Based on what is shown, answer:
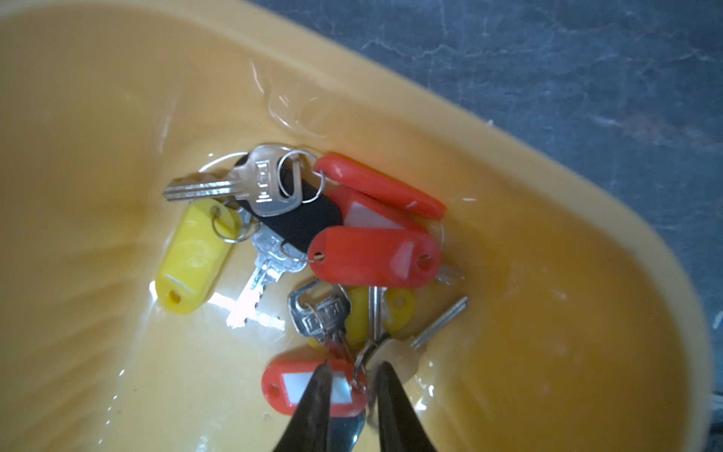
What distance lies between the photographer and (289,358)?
110 mm

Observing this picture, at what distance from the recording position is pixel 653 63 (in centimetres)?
10.4

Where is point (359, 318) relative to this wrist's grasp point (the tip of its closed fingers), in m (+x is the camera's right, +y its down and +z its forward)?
(0.001, -0.015, 0.009)

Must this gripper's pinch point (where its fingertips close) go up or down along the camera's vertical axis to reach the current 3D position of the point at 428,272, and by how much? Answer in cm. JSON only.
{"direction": "up", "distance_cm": 3.4}

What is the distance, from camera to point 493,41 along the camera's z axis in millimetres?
101

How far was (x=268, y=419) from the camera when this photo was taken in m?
0.118

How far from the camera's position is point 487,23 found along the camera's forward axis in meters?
0.100

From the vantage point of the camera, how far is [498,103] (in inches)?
4.10

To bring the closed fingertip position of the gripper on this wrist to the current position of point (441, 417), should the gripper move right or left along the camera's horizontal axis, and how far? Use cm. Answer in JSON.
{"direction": "right", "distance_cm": 3.8}

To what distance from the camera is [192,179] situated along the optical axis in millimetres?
97

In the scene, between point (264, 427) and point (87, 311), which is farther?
point (264, 427)

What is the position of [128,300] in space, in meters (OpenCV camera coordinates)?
(-0.093, 0.029, 0.105)

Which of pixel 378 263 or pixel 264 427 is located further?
pixel 264 427

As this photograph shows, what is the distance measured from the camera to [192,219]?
9.7cm

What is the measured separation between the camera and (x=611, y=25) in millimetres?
101

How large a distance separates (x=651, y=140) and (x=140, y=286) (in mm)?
225

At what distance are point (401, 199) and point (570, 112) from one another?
0.081 m

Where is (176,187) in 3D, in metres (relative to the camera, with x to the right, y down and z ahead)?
(-0.066, -0.013, 0.094)

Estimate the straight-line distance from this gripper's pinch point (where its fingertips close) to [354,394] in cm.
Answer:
1.1

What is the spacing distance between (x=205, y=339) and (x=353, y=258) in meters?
0.077

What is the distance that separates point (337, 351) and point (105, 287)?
92mm

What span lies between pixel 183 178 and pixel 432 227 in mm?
99

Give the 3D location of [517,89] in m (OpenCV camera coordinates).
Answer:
(0.067, -0.052, 0.104)
